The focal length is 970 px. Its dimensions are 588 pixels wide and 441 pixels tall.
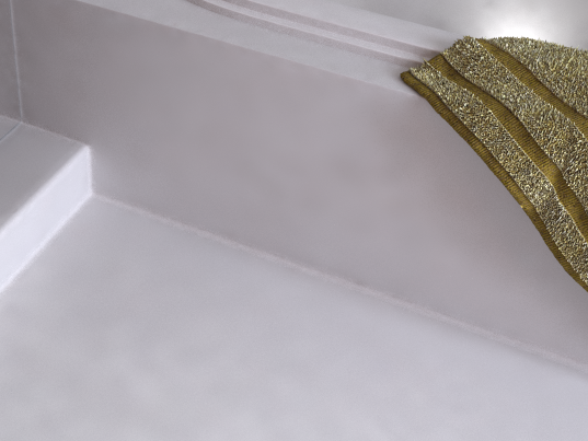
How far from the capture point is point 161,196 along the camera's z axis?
6.38ft

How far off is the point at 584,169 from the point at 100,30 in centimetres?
87

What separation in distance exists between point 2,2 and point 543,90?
982mm

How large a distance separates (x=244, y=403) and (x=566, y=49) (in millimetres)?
795

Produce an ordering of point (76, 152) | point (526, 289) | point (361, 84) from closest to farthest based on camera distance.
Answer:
1. point (361, 84)
2. point (526, 289)
3. point (76, 152)

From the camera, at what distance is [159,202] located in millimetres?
1960

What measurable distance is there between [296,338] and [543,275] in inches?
17.5

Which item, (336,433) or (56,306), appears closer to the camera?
(336,433)

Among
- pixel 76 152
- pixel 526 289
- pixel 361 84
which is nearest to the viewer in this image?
pixel 361 84

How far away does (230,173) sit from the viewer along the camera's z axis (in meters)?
1.84

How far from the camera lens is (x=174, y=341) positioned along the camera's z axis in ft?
5.69

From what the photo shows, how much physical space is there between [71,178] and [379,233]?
62 centimetres

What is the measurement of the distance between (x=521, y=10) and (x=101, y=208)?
3.62 ft

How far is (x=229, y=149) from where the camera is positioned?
5.92ft

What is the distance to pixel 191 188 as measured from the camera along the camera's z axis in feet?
6.24

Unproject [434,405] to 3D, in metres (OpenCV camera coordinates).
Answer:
(0.24, 0.31, 1.69)

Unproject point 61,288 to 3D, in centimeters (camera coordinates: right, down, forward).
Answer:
(-44, 13, 180)

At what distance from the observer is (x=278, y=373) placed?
1705 millimetres

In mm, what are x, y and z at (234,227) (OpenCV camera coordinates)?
(-117, 13, 1918)

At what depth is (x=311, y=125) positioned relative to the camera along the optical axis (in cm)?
170

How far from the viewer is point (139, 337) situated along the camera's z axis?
1.73 meters

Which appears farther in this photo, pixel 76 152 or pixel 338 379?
pixel 76 152
